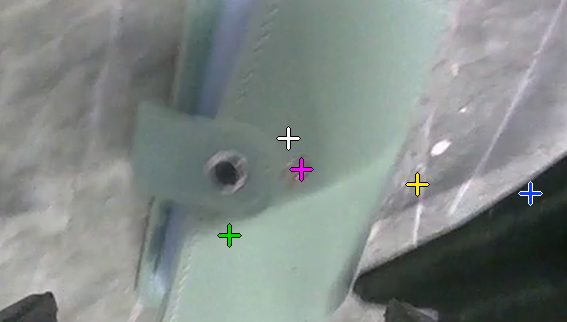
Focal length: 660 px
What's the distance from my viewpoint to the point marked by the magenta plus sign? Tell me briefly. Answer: I'd estimate 0.172 m.
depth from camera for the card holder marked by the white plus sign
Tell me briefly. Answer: Around 0.167 m.
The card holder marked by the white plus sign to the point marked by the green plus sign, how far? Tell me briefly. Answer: I get 0.029 m.
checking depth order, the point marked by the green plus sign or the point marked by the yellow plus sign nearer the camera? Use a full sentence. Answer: The point marked by the green plus sign is closer.
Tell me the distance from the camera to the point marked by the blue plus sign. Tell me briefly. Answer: 0.184 m, roughly.
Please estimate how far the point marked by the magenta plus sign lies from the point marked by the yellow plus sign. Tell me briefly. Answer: 0.087 m
